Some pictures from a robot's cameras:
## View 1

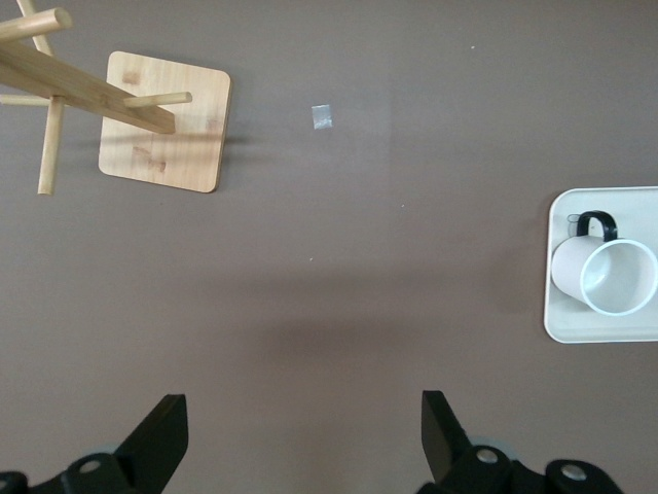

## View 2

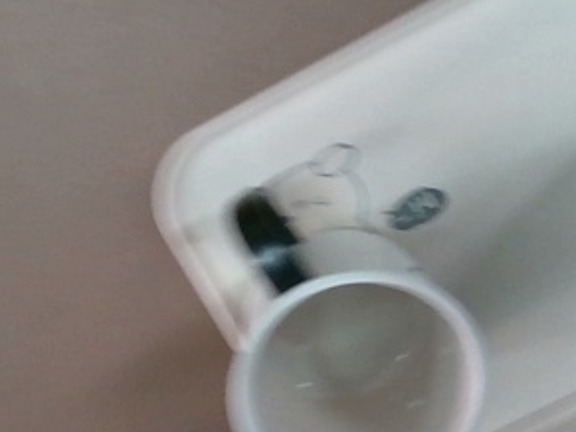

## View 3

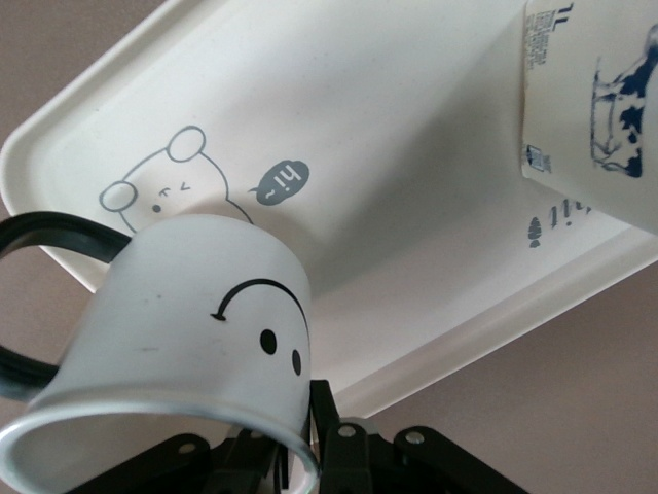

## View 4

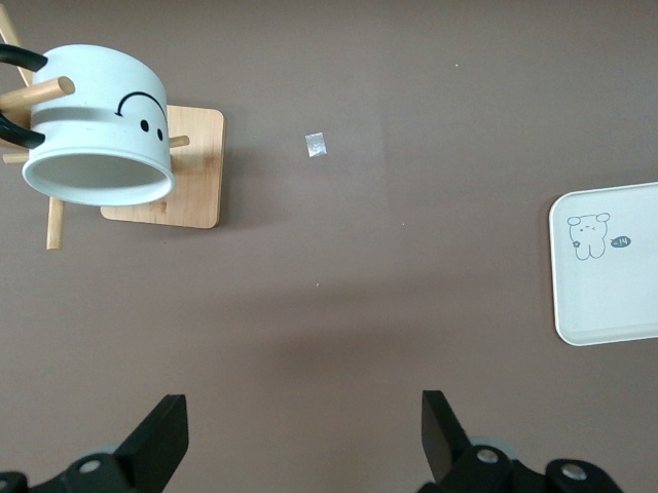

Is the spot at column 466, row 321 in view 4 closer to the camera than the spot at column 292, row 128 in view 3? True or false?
False

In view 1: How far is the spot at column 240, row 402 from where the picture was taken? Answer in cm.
About 59.1 cm

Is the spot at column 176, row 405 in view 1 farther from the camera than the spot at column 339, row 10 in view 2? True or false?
False

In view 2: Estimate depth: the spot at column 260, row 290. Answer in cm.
About 35.8 cm

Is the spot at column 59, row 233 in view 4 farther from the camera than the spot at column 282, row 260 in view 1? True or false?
False

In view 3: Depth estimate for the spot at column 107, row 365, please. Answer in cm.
About 10.5 cm

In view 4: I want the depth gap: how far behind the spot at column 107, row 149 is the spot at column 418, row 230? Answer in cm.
About 30.1 cm

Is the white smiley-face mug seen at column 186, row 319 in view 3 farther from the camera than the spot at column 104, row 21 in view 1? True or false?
False

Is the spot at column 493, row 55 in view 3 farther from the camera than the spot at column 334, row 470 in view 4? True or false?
False

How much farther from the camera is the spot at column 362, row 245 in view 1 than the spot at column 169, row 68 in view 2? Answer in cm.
21.8 cm

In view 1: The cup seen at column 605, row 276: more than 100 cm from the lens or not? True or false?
False

